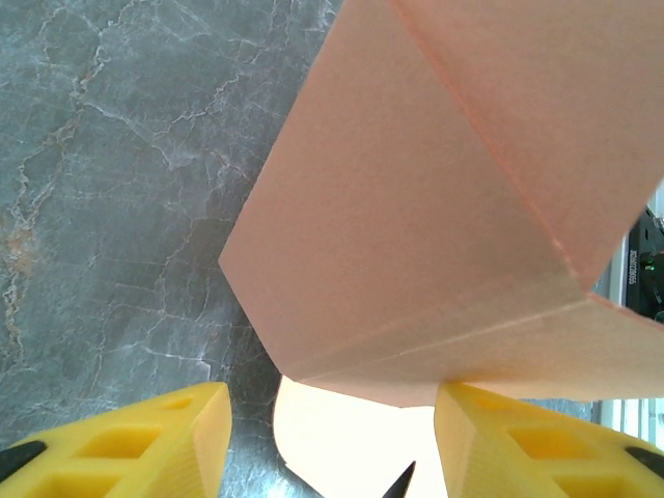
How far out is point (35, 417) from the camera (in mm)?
127

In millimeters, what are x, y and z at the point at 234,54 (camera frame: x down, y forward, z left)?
(-97, 202, 46)

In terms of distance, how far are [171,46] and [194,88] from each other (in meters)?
0.022

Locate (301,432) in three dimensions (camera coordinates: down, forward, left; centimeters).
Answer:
(7.6, 17.1, 1.1)

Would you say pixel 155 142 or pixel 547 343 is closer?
pixel 547 343

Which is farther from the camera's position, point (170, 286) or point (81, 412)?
point (170, 286)

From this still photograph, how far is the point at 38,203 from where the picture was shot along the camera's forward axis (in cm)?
14.1

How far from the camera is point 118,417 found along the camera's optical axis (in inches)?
2.84

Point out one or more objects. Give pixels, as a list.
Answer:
- paper box [415, 208]

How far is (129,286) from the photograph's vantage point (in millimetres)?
151

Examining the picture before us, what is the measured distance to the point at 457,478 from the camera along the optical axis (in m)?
0.078

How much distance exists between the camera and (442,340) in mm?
73

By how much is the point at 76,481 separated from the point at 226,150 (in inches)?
5.95

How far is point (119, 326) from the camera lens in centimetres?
14.6

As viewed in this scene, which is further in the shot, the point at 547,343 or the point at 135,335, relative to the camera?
the point at 135,335

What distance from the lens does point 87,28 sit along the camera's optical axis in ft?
0.539

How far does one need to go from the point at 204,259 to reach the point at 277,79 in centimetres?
10.7

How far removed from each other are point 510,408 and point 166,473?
6.0 centimetres
